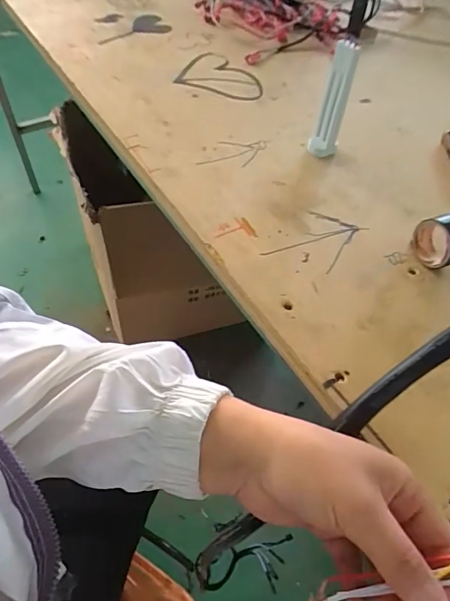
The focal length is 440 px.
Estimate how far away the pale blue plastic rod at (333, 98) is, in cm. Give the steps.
Endpoints: (349, 39), (319, 157)
True size ≈ 11.4 cm
Apparent size = √((349 − 319)² + (157 − 39)²) = 122 px
Depth = focal length × true size ÷ apparent size = 440 × 11.4 ÷ 122 = 41.1 cm
